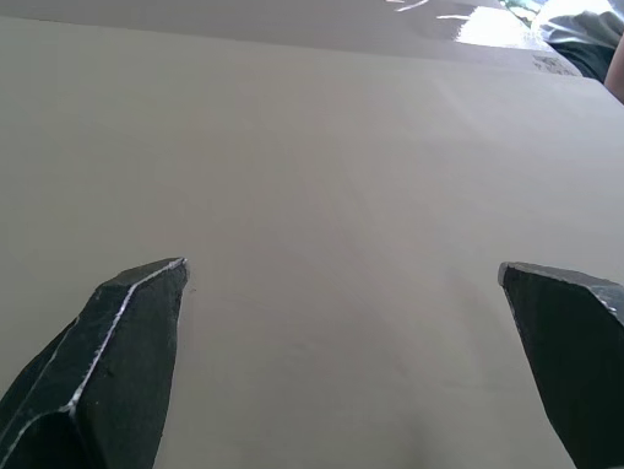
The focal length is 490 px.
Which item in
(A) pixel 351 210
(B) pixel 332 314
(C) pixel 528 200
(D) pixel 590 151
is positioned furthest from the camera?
(D) pixel 590 151

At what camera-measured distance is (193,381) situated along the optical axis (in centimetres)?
9.5

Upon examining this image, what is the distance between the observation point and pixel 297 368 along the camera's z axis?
0.353ft

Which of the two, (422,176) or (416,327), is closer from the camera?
(416,327)

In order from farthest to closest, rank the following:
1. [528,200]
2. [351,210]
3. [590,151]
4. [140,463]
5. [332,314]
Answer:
[590,151], [528,200], [351,210], [332,314], [140,463]

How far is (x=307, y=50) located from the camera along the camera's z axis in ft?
0.701

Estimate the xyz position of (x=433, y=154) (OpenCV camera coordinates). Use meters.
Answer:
(0.047, -0.031, 0.188)

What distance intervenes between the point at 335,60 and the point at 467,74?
8.2cm

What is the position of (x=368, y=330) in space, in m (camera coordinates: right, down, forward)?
(0.014, 0.024, 0.120)

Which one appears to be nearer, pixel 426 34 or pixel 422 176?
pixel 422 176

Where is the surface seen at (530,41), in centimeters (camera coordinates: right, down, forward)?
(15.0, -13.2, 32.9)

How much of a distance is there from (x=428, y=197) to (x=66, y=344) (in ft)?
0.425

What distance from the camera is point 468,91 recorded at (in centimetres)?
24.0

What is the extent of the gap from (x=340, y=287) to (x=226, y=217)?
0.036m

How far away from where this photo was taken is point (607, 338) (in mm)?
71

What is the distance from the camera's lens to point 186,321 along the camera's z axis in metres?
0.105

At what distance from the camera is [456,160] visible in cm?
19.0

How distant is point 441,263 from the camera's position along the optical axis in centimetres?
14.5

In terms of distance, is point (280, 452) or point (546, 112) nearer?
point (280, 452)

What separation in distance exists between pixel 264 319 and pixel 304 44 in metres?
0.148

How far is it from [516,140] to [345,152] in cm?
9.5

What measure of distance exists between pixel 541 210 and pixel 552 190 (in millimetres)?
19

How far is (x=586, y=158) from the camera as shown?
228 millimetres
